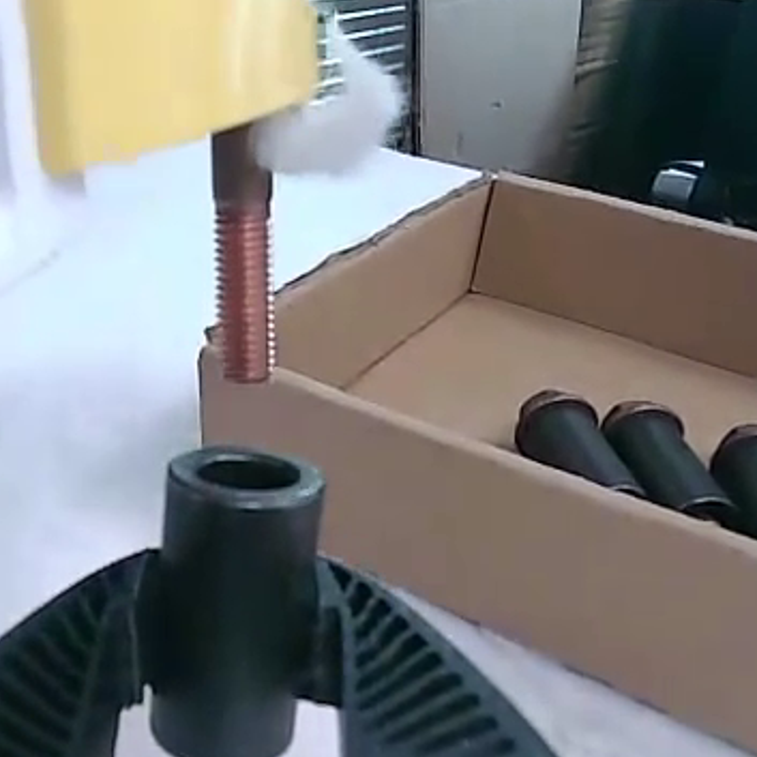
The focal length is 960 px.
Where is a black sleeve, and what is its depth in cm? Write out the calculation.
Location: (241, 511)
Edges: (144, 603), (315, 613)
Size in the image = sqrt((315 - 144)^2 + (613 - 603)^2) = 171 px
Physical size ≈ 2.1 cm
Distance from the camera = focal length * physical size / size in the image = 960 * 2.1 / 171 = 11.8 cm
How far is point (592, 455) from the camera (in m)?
0.218
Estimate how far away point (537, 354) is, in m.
0.292
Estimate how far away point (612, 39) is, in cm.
132.2
